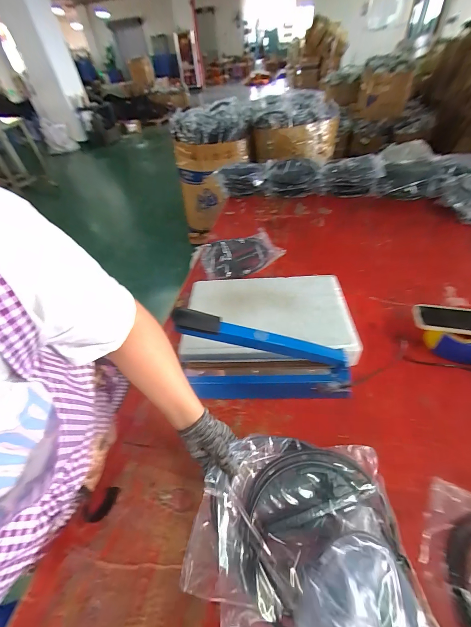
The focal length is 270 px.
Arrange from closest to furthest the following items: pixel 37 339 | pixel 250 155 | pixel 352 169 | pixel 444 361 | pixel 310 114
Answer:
pixel 37 339 → pixel 444 361 → pixel 352 169 → pixel 250 155 → pixel 310 114

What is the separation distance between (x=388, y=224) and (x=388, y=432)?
91.2 cm

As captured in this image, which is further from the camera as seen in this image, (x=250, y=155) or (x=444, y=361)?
(x=250, y=155)

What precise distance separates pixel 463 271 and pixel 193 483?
98.8 centimetres

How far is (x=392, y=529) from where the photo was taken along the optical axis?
0.42 metres

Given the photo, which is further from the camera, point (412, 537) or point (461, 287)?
point (461, 287)

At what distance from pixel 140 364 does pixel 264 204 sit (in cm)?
115.6

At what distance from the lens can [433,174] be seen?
50.30 inches

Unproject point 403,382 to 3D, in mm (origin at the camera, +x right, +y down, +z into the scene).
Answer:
(374, 153, 600)

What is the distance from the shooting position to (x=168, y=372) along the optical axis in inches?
16.11

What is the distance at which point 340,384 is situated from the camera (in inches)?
22.39

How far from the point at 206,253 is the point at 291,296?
454 mm

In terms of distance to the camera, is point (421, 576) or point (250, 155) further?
point (250, 155)

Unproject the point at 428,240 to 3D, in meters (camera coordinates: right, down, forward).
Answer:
(0.720, -0.272, 1.008)

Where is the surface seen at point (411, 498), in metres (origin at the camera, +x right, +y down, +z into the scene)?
(0.301, 0.317, 0.462)

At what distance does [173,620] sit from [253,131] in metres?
2.30

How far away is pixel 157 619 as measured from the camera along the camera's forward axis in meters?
0.39

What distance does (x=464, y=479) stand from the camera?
0.48 m

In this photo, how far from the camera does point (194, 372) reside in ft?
1.94

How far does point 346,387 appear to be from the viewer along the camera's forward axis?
22.32 inches

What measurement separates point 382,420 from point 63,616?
0.63 meters

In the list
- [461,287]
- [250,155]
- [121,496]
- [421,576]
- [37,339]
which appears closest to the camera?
[37,339]

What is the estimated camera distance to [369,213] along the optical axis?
48.85 inches
